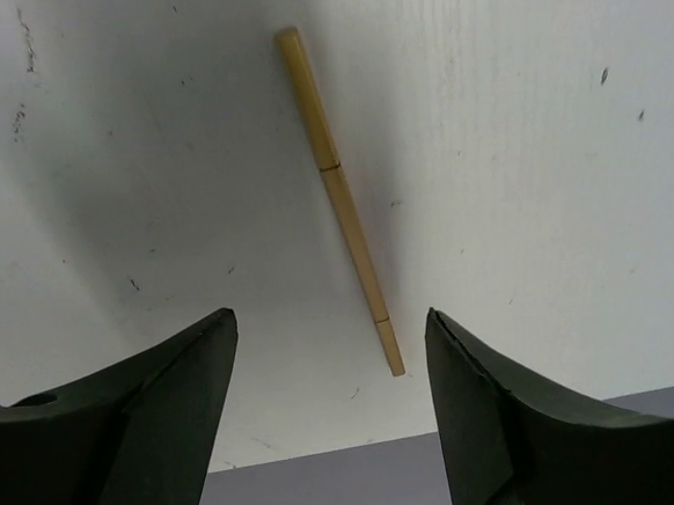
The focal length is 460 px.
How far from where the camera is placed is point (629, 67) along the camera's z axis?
0.444 feet

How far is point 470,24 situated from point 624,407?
25.6 cm

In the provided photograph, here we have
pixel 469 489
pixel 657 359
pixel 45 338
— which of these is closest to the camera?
pixel 469 489

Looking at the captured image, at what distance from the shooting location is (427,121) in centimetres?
14.2

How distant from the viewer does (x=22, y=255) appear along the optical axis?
0.163m

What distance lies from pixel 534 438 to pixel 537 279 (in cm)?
14.2

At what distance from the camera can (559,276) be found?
190 mm

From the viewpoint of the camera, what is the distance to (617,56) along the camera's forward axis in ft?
0.437

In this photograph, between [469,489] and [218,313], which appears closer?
[469,489]

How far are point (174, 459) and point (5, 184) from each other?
10.8 cm

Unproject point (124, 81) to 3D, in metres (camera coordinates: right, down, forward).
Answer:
(-0.059, -0.047, 0.128)

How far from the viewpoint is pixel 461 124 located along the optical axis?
0.470ft

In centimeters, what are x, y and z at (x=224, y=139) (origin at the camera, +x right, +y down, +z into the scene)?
(-3.5, -3.5, 14.1)

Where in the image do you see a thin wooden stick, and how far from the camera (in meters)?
(337, 197), 0.155 meters

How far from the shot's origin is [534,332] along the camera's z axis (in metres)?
0.214

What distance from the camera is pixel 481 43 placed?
0.128m

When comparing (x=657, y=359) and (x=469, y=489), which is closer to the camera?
(x=469, y=489)

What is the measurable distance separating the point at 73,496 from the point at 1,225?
0.414 ft
